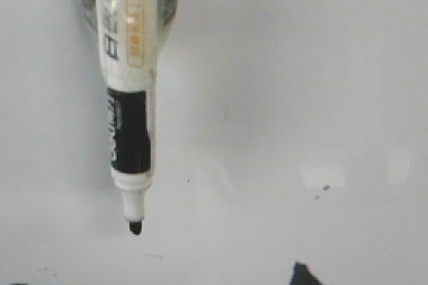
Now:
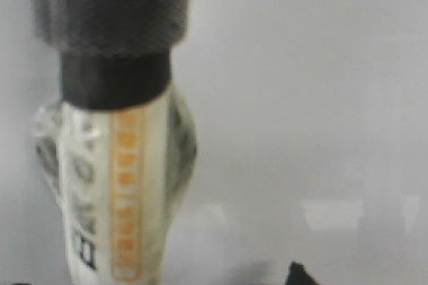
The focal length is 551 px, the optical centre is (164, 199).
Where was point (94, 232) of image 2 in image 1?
[116, 32]
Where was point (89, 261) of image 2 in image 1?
[113, 55]
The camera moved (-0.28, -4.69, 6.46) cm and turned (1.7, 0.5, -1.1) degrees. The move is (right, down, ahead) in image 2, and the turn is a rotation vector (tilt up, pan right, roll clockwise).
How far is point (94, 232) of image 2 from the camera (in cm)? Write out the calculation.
Match in image 1: (116, 32)
Lens distortion: small
Without the rotation = (116, 32) rotated by (-1.7, -0.5, 1.1) degrees = (115, 49)
Disparity in y = 49 − 232 = -183 px
Pixels from centre = 49 − 199 = -150 px
Depth = (focal length × move down − pixels from centre × move ahead) / disparity = (551 × (-4.69) − (-150) × 6.46) / (-183) = (-2584.19 − (-969)) / (-183) = -1615.19 / (-183) = 8.8 cm
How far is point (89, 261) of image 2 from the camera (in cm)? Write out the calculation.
Match in image 1: (113, 55)
Lens distortion: small
Without the rotation = (113, 55) rotated by (-1.7, -0.5, 1.1) degrees = (111, 71)
Disparity in y = 71 − 261 = -190 px
Pixels from centre = 71 − 199 = -128 px
Depth = (focal length × move down − pixels from centre × move ahead) / disparity = (551 × (-4.69) − (-128) × 6.46) / (-190) = (-2584.19 − (-826.88)) / (-190) = -1757.31 / (-190) = 9.2 cm
